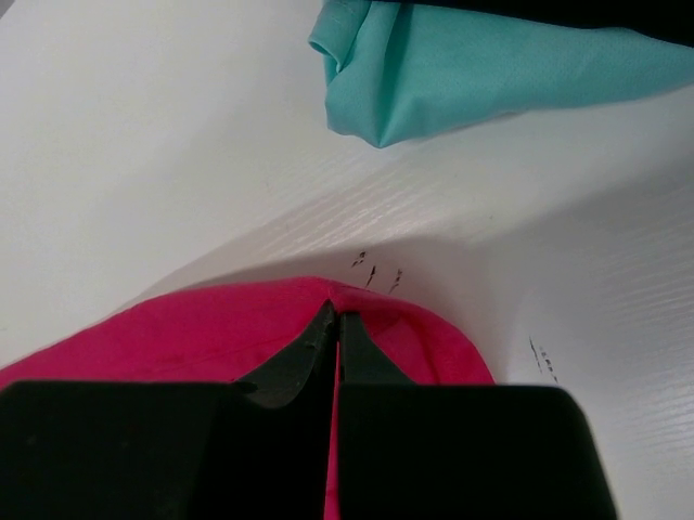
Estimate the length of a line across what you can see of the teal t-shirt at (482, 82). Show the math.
Actual size ≈ 12.2 cm
Endpoints: (325, 69), (642, 96)
Apparent size = sqrt((642 - 325)^2 + (96 - 69)^2) = 318 px
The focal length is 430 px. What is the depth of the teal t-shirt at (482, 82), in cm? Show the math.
Depth = focal length * actual size / apparent size = 430 * 12.2 / 318 = 16.5 cm
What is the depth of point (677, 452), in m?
0.172
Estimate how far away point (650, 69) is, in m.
0.132
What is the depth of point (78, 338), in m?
0.320
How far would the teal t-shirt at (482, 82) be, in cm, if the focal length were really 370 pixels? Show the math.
Depth = focal length * actual size / apparent size = 370 * 12.2 / 318 = 14.2 cm
